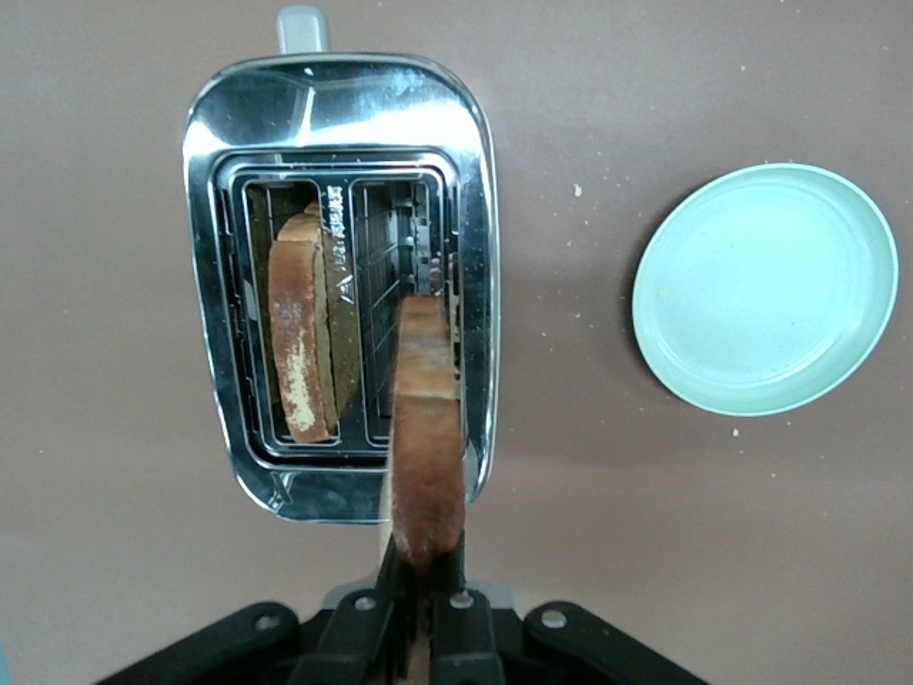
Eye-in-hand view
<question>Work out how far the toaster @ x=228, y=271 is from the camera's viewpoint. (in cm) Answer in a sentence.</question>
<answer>The distance between the lens and the toaster @ x=228, y=271 is 27.6 centimeters.</answer>
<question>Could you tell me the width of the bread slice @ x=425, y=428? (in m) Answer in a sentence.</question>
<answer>The bread slice @ x=425, y=428 is roughly 0.018 meters across.</answer>
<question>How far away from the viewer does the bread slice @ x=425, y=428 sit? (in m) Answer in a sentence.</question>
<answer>Looking through the camera, the bread slice @ x=425, y=428 is about 0.142 meters away.</answer>
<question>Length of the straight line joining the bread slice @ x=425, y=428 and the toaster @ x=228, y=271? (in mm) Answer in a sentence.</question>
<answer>The straight-line distance between the bread slice @ x=425, y=428 and the toaster @ x=228, y=271 is 182 millimeters.</answer>
